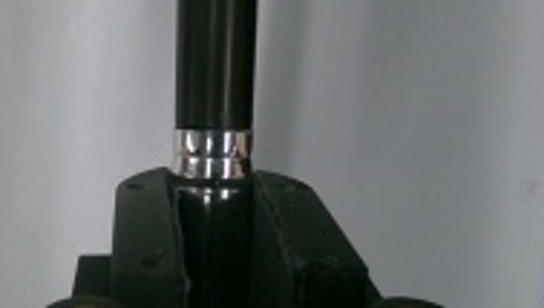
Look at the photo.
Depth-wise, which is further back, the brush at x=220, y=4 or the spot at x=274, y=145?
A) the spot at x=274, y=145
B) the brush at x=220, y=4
A
